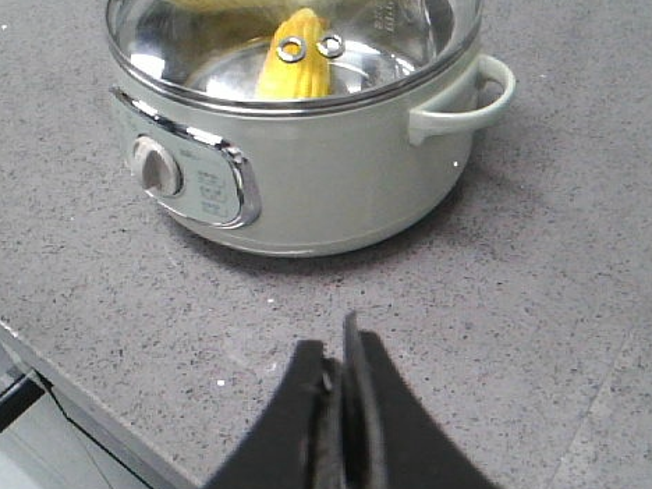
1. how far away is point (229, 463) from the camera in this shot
About 7.9 cm.
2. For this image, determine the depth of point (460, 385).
About 39.7 cm.
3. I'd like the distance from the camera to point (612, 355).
About 40.5 cm.
